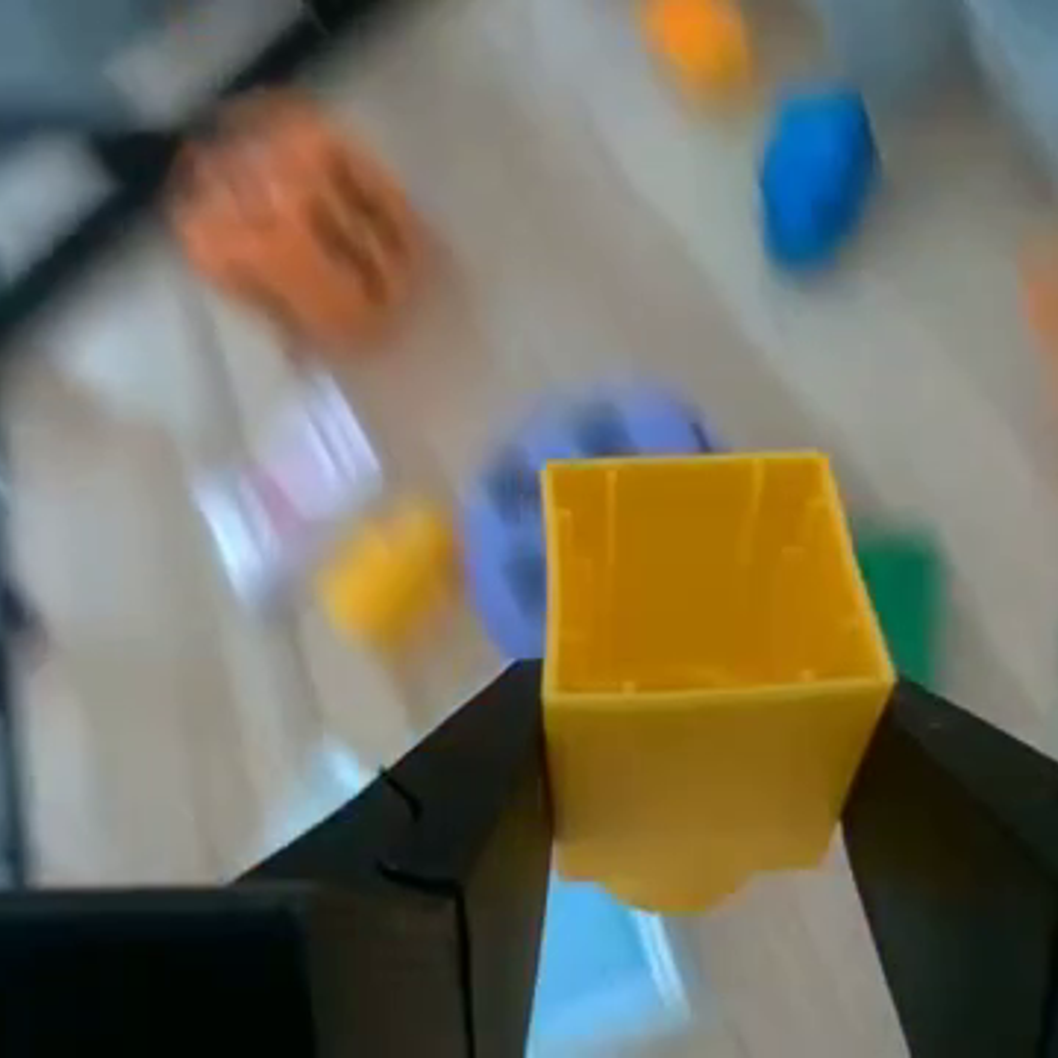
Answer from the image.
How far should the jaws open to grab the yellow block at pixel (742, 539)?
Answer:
0.032 m
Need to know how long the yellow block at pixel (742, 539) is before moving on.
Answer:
0.050 m
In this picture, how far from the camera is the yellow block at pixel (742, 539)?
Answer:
0.106 m
